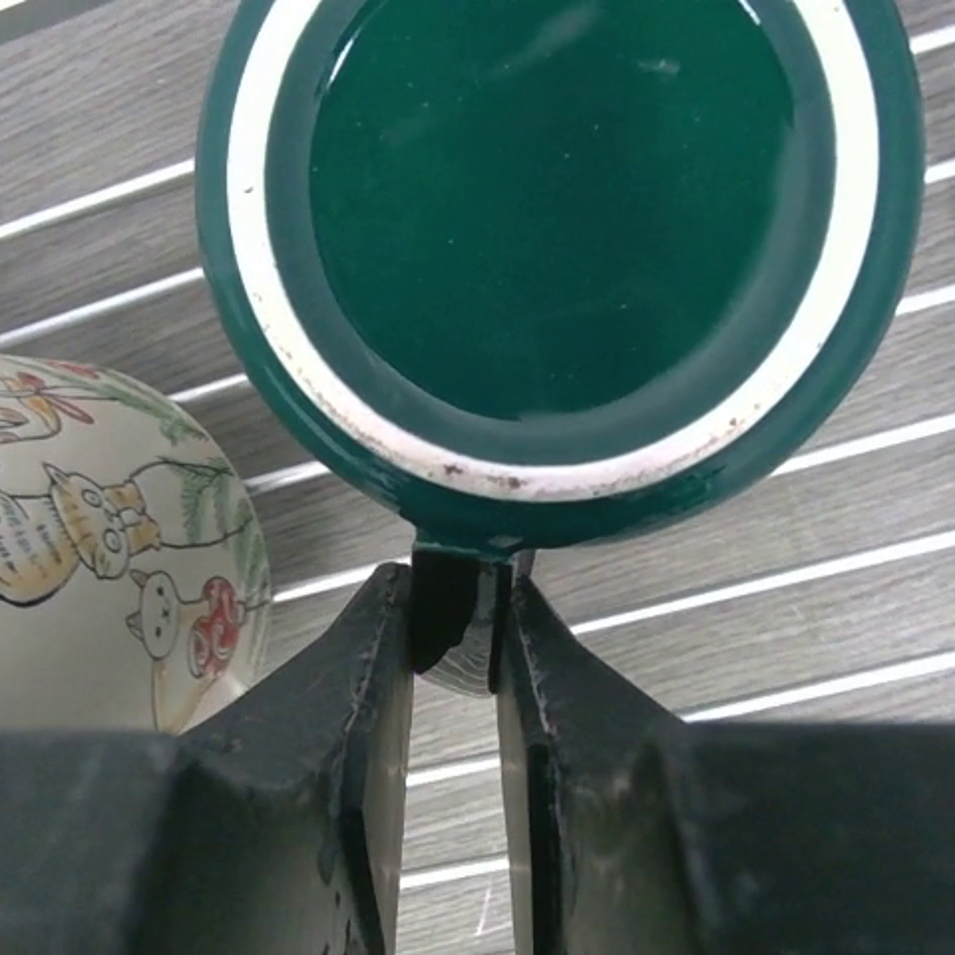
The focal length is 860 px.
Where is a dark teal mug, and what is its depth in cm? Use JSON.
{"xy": [560, 203], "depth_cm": 10.7}
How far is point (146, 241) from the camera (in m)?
0.234
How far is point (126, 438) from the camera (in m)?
0.154
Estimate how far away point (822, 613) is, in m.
0.217
